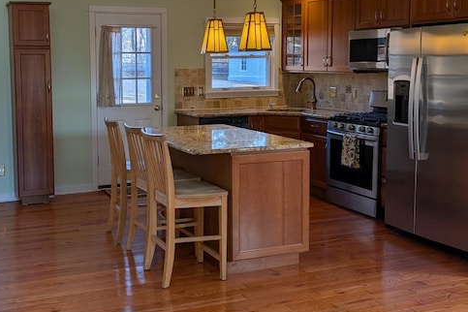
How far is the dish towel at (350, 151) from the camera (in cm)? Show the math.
Opposite edges: (350, 134), (350, 168)
Physical span: about 31.8 cm
Apparent span = 168 - 134 = 34 px
Focal length: about 560 px
Depth = focal length * physical span / apparent span = 560 * 31.8 / 34 = 523.8 cm
